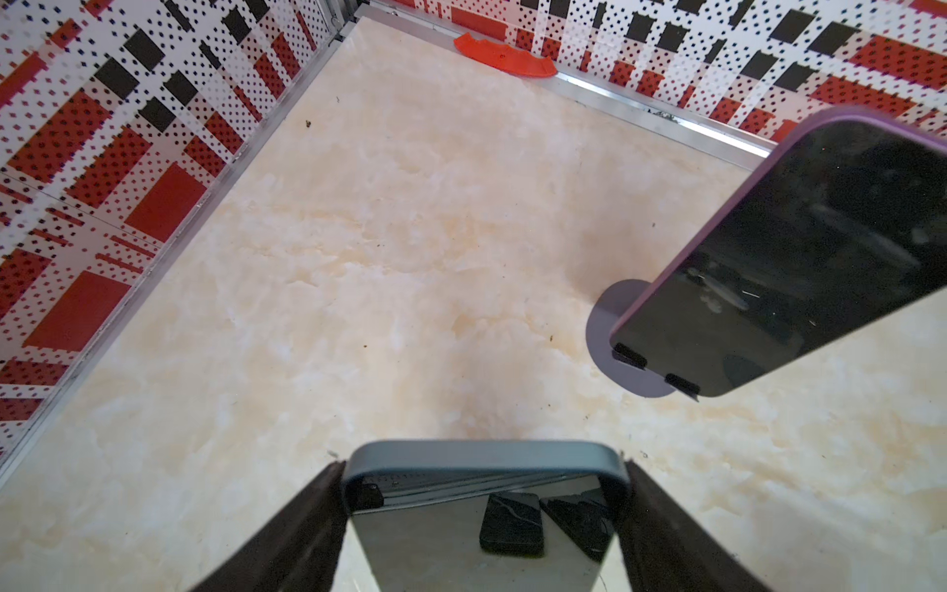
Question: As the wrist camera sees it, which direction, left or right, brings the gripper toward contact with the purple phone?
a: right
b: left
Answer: a: right

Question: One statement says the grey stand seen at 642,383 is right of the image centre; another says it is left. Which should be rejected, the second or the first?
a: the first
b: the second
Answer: b: the second

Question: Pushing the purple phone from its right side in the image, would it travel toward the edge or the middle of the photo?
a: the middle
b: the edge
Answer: a: the middle

